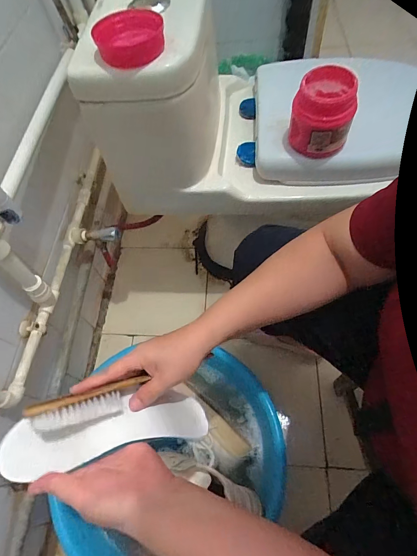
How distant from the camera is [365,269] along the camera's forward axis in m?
0.379

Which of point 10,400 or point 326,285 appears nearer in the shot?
point 326,285

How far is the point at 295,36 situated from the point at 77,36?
65.0 centimetres

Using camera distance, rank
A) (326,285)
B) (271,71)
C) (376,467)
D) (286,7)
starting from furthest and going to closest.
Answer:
(286,7) → (271,71) → (376,467) → (326,285)

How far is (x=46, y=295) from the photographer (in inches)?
24.57

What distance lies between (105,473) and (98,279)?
707 mm

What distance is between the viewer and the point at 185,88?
465 mm

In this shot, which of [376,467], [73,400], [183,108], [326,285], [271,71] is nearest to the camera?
[73,400]

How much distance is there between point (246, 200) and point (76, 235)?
39.3cm

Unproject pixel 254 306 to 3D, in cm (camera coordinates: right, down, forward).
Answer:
(5.4, 3.4, 38.1)

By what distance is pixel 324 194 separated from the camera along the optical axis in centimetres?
61.6

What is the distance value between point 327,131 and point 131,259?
0.762 meters

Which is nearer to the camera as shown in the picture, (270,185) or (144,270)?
(270,185)

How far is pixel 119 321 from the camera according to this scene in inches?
37.54

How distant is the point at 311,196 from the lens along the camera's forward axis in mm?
619

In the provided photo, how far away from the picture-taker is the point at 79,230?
0.740 meters

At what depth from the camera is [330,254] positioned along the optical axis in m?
0.383

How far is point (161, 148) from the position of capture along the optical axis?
1.891ft

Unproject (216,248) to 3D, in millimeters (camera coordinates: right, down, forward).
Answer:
(22, -83, 925)

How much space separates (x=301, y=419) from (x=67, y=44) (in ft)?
3.487

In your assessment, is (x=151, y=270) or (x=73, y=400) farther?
(x=151, y=270)

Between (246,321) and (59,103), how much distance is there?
71.4 centimetres

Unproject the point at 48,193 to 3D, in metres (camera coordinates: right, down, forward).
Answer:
(-0.483, -0.256, 0.986)
